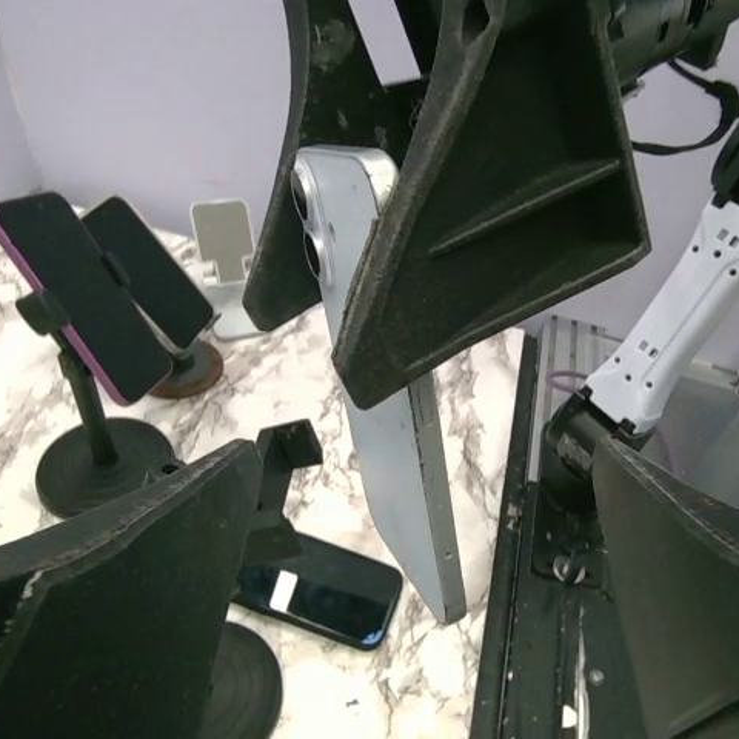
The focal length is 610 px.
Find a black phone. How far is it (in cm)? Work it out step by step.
Pixel: (330, 591)
Endpoints: (303, 629), (334, 545)
Apparent size = √((334 − 303)² + (629 − 545)²) = 90 px
Real size ≈ 7.3 cm
Depth = focal length × real size ÷ apparent size = 610 × 7.3 ÷ 90 = 49.5 cm
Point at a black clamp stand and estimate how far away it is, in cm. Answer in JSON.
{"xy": [97, 462], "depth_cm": 53.1}
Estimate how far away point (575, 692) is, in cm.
49.6
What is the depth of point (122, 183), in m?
0.831
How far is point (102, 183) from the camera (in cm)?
83.7
